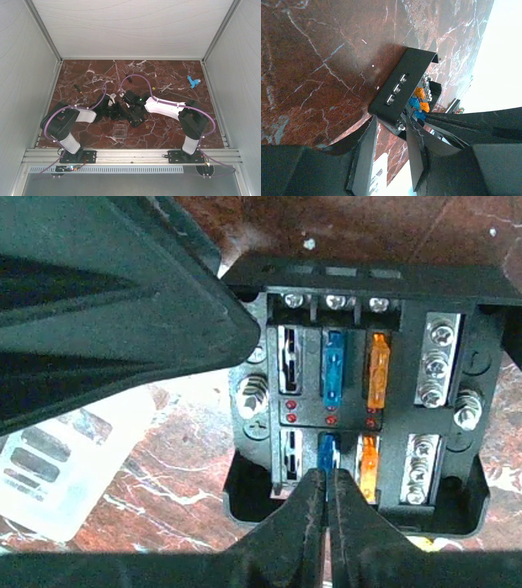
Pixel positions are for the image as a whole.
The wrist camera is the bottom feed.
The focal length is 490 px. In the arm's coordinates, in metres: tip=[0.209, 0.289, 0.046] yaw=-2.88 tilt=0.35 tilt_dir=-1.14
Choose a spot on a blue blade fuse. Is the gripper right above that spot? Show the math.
Blue blade fuse: at (325, 448)
Going straight down, the gripper lands at: (315, 456)
Gap right in the picture ≈ 0.003 m
Gap up in the picture ≈ 0.005 m
Picture right, in the arm's axes = (cos(yaw), sin(yaw)) = (cos(-2.88), sin(-2.88)) = (-0.966, -0.259)
Picture up, in the arm's axes = (-sin(yaw), cos(yaw)) = (0.259, -0.966)
Move = gap right * picture right + gap up * picture up = 0.003 * (-0.966, -0.259) + 0.005 * (0.259, -0.966) = (-0.002, -0.006) m
Target = tip + move = (0.209, 0.289) + (-0.002, -0.006) = (0.207, 0.283) m
Distance to move = sqrt((-0.002)^2 + (-0.006)^2) = 0.006 m
Lined up (within 0.02 m)? 0.006 < 0.02, so yes
